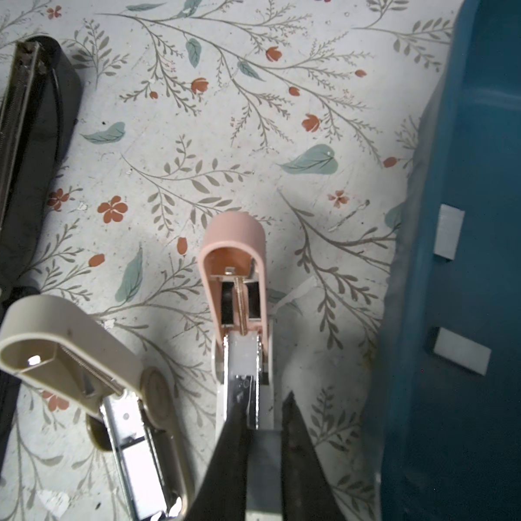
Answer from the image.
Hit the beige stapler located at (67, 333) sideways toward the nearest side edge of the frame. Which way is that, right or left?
Left.
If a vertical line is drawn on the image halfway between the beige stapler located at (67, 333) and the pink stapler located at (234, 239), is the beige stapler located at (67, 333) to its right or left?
Left.
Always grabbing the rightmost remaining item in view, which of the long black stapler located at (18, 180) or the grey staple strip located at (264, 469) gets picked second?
The long black stapler.
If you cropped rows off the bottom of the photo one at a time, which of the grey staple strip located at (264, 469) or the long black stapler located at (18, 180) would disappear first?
The grey staple strip.
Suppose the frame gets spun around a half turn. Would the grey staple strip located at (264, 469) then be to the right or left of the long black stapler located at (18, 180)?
Left.
